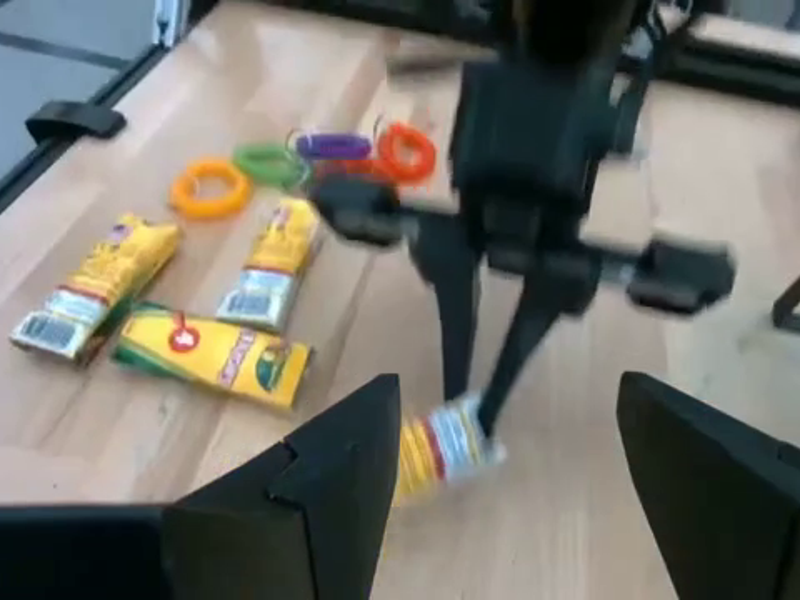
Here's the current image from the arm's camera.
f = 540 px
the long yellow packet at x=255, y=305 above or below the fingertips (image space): above
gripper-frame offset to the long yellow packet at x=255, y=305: 11.8 cm to the left; 4.7 cm down; 17.2 cm forward
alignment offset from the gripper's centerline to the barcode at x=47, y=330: 21.4 cm to the left; 5.1 cm down
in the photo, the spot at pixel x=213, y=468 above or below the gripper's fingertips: below
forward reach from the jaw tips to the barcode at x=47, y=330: 14.7 cm
